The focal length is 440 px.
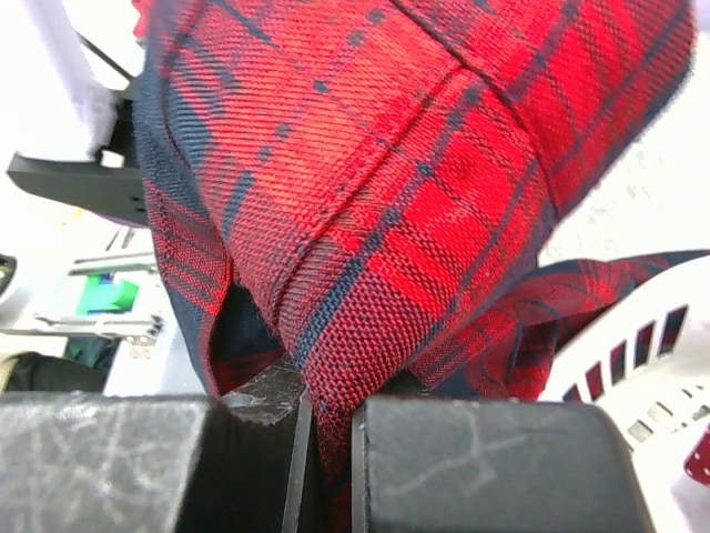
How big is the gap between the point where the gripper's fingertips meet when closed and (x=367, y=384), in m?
0.072

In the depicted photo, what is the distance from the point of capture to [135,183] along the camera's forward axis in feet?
1.033

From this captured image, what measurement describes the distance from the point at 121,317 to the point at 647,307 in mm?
710

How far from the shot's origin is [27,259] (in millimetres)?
768

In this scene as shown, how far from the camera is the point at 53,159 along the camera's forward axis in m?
0.308

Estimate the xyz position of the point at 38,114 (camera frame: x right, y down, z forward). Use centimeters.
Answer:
(-21.2, -9.7, 28.1)

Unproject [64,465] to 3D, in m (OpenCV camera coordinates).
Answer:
(-0.021, 0.014, 0.031)

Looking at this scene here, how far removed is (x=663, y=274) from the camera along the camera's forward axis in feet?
0.856

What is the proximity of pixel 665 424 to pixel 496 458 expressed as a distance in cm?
42.1

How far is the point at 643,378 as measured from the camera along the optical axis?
0.367 metres

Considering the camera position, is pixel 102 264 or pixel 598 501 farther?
pixel 102 264

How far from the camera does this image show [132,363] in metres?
0.670

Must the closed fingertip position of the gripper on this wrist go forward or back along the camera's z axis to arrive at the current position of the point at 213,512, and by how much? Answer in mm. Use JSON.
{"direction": "back", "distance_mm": 114}

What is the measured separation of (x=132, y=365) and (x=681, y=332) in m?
0.696

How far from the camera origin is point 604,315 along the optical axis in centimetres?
26.3

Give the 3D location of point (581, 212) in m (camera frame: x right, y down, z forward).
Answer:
(0.235, -0.056, 0.467)

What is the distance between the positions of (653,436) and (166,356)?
0.605 meters

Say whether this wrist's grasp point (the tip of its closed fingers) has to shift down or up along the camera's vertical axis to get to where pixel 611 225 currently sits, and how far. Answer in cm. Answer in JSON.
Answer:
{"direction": "up", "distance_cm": 5.8}

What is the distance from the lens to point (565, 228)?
0.467 metres

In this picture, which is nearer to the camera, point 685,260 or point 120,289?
point 685,260

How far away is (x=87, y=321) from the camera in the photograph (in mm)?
725

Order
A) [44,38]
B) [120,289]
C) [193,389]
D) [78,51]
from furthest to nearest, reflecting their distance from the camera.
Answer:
[120,289]
[193,389]
[78,51]
[44,38]

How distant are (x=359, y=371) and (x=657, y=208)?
0.472 m

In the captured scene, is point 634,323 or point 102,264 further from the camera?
point 102,264

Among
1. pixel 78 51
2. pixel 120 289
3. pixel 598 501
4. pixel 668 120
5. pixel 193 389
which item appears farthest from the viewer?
pixel 120 289

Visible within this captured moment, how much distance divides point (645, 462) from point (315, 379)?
15.21 inches

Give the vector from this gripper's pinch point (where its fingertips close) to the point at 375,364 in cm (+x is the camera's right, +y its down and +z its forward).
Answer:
(0.7, -0.1, -7.2)
